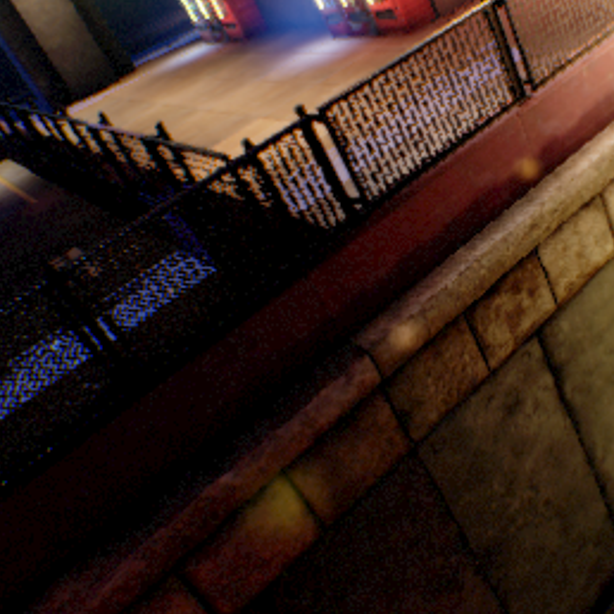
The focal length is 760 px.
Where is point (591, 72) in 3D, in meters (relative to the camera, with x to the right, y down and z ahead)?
(3.37, -2.79, 8.41)

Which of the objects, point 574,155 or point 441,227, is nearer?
point 441,227

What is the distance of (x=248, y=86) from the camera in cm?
1882

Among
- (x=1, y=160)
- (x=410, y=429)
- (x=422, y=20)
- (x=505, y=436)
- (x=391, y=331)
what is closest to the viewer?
(x=391, y=331)

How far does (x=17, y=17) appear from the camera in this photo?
25.5 m

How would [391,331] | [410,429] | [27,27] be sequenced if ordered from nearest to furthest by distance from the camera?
1. [391,331]
2. [410,429]
3. [27,27]

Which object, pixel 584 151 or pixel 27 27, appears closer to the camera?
pixel 584 151

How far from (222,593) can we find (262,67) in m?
15.2

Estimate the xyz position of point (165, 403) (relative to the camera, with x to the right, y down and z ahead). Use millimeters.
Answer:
(-1126, 792, 7009)

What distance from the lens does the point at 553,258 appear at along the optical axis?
8563mm

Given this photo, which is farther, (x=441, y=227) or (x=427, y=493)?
(x=427, y=493)

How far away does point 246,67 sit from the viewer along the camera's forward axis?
68.1 ft

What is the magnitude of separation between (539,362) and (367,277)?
107 inches

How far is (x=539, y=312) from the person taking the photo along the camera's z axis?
866 centimetres

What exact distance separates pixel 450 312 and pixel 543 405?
2307 mm

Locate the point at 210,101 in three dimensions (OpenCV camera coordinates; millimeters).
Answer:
(-2228, -5078, 19231)

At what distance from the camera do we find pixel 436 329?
776 centimetres

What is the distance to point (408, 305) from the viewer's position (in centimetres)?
771

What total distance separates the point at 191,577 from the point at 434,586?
120 inches

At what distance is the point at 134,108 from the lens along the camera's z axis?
2235 cm

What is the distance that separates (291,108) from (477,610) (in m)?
10.3

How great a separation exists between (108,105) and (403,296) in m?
18.7

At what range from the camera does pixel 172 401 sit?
703 centimetres
